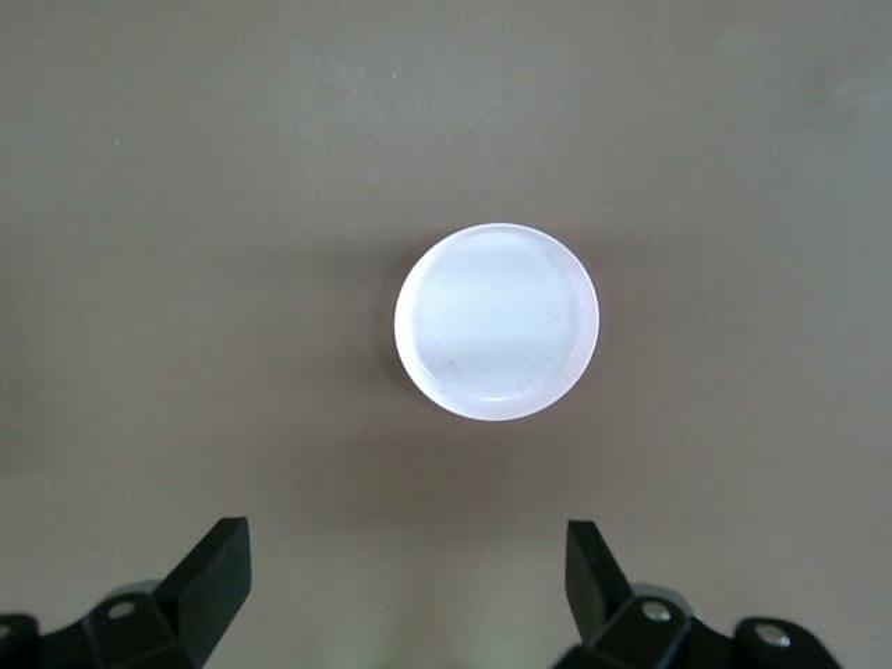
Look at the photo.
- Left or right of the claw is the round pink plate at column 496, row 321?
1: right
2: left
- 1: right
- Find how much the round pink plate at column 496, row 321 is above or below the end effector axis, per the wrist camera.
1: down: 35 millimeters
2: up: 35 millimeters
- 2: up: 35 millimeters
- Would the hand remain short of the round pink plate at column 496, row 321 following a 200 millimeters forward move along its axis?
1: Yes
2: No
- 1: Yes
